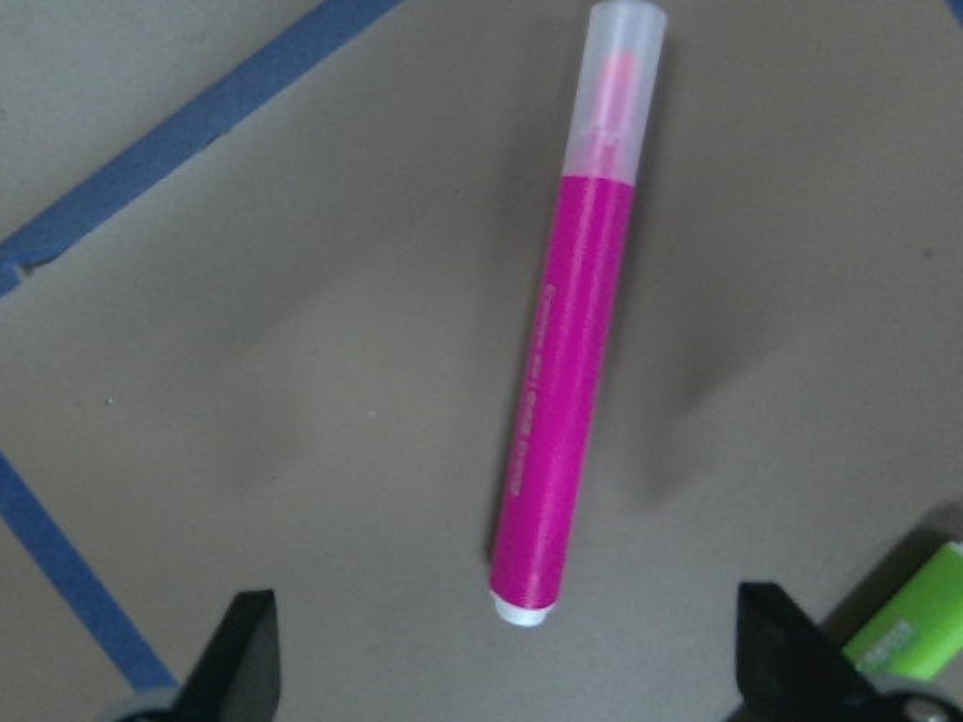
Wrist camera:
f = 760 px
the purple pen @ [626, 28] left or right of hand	right
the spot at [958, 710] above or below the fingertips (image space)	below
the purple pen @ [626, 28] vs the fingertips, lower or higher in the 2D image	higher
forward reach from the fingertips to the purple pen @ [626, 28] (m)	0.008
